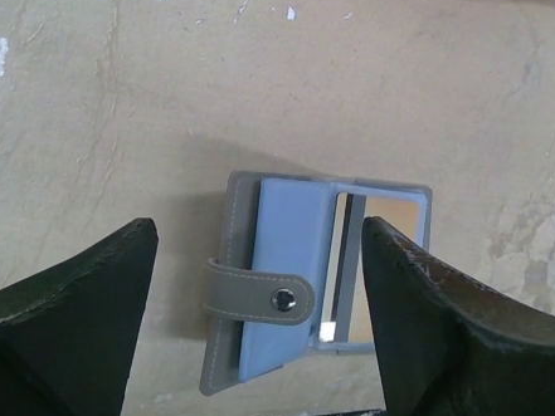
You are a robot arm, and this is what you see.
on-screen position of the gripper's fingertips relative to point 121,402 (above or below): above
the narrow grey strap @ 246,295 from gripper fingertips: 6.6 centimetres
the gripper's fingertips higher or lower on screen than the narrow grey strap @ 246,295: higher
